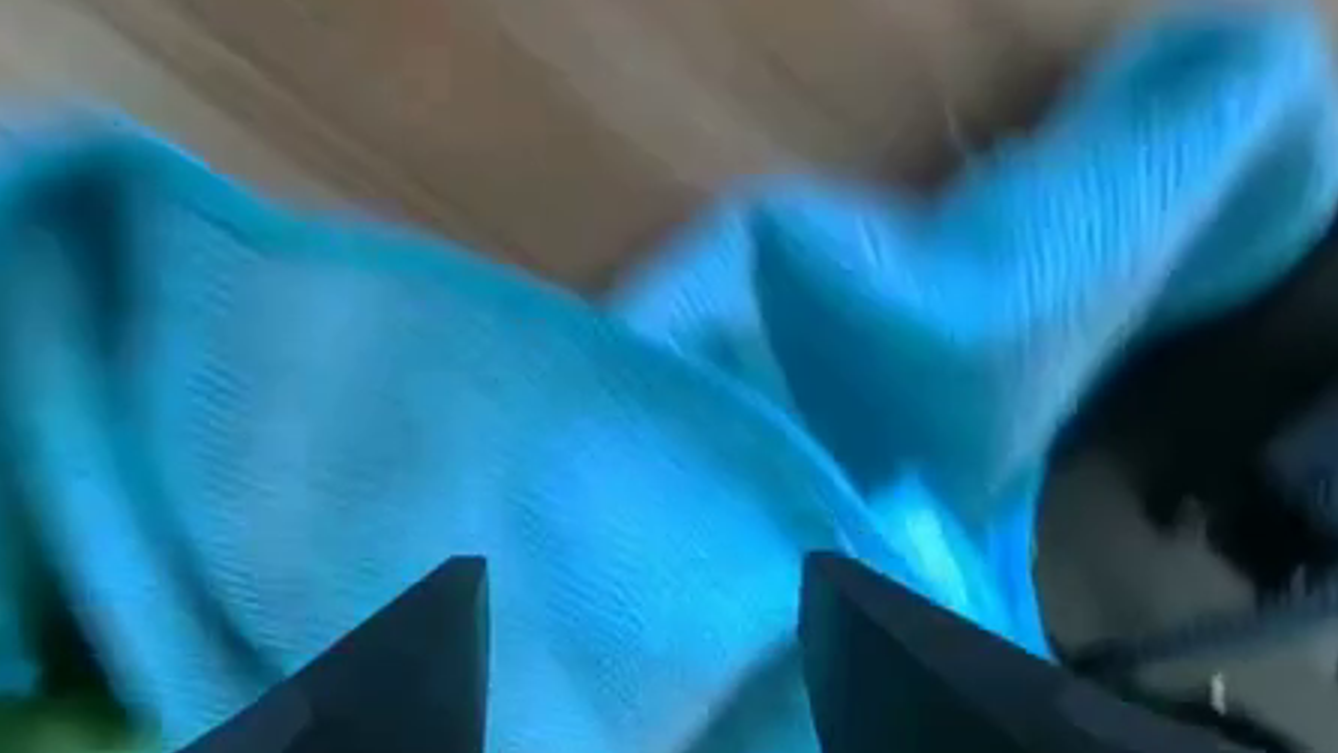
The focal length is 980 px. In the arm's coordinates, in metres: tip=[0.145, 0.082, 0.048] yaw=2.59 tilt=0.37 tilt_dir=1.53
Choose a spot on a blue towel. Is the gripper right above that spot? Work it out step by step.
Blue towel: pixel (484, 457)
Where the gripper would land: (550, 299)
Error right in the picture ~ -0.015 m
Error up in the picture ~ -0.009 m
Picture right, in the arm's axes = (cos(yaw), sin(yaw)) = (cos(2.59), sin(2.59)) = (-0.852, 0.524)
Picture up, in the arm's axes = (-sin(yaw), cos(yaw)) = (-0.524, -0.852)
Move = error right * picture right + error up * picture up = -0.015 * (-0.852, 0.524) + (-0.009) * (-0.524, -0.852) = (0.017, 0.000) m
New position = tip + move = (0.145, 0.082) + (0.017, 0.000) = (0.162, 0.082) m
Distance to move = sqrt(0.017**2 + 0.000**2) = 0.017 m
Lined up (within 0.02 m)? 0.017 < 0.02, so yes
